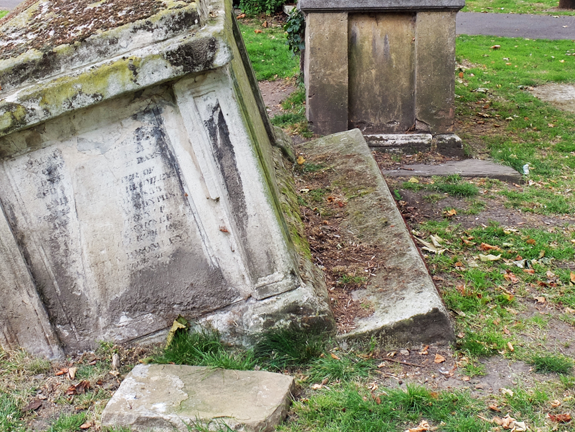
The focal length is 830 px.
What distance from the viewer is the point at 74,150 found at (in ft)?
10.6

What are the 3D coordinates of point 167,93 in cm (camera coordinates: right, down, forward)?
(-47, -48, 317)

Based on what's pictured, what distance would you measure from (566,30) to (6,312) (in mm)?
11299

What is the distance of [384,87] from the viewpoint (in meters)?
6.89

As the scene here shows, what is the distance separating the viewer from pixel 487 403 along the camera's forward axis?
10.6 ft

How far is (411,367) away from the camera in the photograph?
3.45 meters

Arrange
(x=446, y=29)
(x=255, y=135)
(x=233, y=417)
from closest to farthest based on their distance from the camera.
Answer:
(x=233, y=417) → (x=255, y=135) → (x=446, y=29)

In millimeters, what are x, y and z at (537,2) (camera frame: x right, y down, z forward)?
(4680, -3985, 15391)

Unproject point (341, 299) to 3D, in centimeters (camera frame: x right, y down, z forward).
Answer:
(24, 37, 375)

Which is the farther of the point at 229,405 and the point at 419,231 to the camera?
the point at 419,231

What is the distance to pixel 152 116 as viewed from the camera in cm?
321

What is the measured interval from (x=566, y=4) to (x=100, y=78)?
13240 millimetres

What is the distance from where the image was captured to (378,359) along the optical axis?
137 inches

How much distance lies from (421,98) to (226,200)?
3879 mm

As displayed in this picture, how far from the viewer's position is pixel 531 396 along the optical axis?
328 centimetres

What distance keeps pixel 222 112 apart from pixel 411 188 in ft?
9.64

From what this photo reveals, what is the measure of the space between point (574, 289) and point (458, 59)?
268 inches

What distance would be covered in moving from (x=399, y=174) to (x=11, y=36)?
11.6 ft

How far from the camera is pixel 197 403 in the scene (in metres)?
3.05

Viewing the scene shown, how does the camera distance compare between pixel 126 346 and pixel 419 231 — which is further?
pixel 419 231

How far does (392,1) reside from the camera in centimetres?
656

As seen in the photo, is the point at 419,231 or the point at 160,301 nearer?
the point at 160,301

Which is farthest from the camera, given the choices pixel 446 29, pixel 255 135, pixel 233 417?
pixel 446 29
